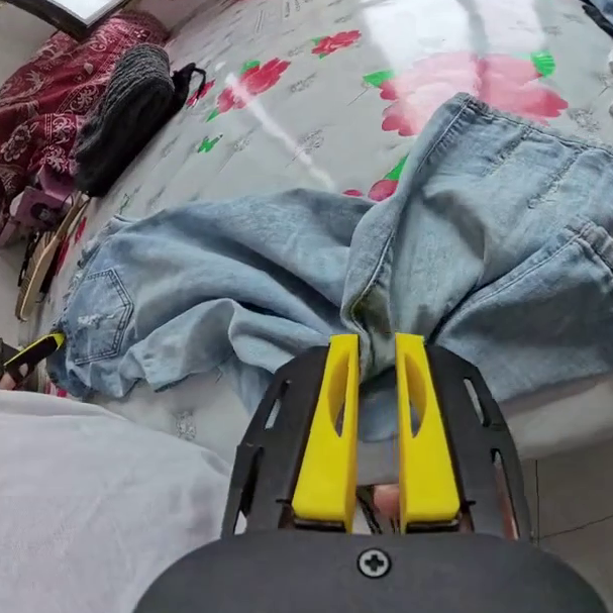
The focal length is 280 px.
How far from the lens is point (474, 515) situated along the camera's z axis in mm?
45

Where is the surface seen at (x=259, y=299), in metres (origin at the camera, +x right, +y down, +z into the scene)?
(-0.038, -0.006, 0.227)

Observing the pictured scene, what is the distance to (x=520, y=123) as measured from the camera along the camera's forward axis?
189mm

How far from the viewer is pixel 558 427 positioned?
140mm

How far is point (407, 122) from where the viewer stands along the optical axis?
0.866 ft

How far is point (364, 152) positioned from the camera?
28.0 cm

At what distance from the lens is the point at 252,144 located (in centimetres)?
37.7

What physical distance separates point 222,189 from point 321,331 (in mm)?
282

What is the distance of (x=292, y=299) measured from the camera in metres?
0.220

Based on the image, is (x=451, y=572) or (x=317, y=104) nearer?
(x=451, y=572)

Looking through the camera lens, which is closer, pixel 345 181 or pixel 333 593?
pixel 333 593

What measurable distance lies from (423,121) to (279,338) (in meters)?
0.267

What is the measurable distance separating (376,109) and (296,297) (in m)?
0.251

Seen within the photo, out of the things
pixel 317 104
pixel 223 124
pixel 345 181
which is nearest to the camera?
pixel 345 181

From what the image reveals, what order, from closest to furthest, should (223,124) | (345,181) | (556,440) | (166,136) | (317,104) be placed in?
1. (556,440)
2. (345,181)
3. (317,104)
4. (223,124)
5. (166,136)

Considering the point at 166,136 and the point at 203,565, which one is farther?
the point at 166,136

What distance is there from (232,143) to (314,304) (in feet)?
1.098

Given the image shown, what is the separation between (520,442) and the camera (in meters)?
0.153

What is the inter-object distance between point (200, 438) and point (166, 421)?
0.231 ft

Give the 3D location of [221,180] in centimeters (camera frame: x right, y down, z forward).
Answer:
(-12.6, -18.0, 38.8)

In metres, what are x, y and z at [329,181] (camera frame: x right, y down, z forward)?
(0.021, -0.134, 0.290)

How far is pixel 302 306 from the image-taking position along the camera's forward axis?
216mm

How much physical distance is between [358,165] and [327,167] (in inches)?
1.41
